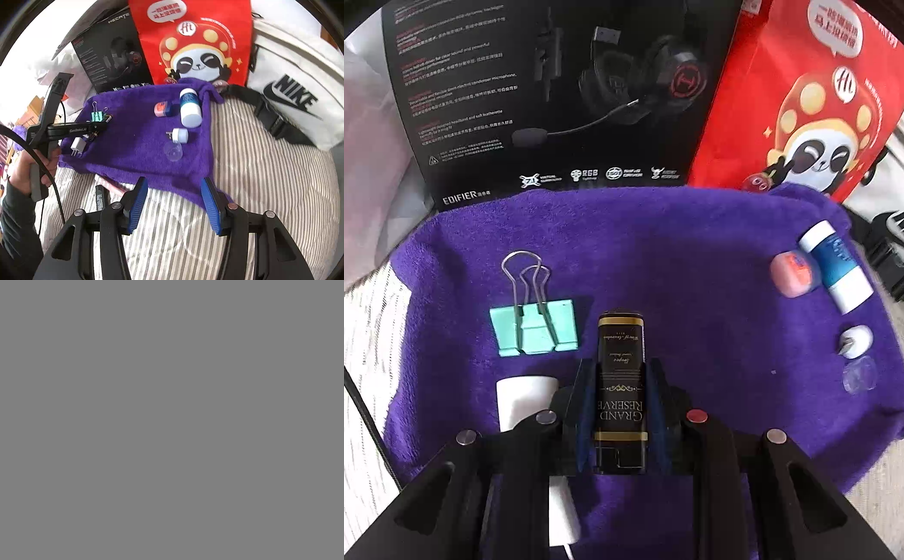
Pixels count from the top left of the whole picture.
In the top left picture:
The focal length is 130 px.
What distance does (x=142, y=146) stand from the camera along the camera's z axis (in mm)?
229

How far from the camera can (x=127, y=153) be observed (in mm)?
226

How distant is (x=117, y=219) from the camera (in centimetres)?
6.5

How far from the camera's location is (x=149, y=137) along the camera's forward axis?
0.237 meters

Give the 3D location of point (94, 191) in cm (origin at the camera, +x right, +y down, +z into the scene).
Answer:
(-14.7, 8.3, 20.0)

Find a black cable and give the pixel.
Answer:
(39, 161)

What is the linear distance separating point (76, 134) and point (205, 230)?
0.766ft

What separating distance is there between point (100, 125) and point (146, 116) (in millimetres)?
103

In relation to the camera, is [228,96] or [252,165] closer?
[252,165]

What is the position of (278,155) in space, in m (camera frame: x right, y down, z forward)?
(0.179, 0.015, 0.178)

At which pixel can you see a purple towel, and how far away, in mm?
[137, 151], 226 mm

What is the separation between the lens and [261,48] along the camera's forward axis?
0.166 meters

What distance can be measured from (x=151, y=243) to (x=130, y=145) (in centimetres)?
17.1

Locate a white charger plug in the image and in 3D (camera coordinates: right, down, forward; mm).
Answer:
(77, 145), at (-215, -1, 234)

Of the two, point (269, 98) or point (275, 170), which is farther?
point (269, 98)

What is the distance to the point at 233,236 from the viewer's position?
0.169 feet

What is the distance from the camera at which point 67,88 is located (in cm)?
27.5

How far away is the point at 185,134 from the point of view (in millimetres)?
202

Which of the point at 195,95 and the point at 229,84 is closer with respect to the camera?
the point at 195,95

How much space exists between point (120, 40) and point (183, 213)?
36.7 cm

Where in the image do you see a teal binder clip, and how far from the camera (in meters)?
[96, 116], 0.291 meters

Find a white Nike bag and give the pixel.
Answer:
[290, 95]

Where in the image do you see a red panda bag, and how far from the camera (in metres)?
(194, 41), 0.196 metres
